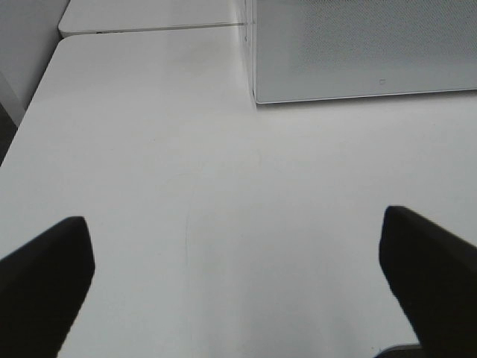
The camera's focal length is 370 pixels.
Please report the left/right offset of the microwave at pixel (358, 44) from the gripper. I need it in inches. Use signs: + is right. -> 6.1
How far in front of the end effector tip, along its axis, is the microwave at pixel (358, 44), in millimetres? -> 380
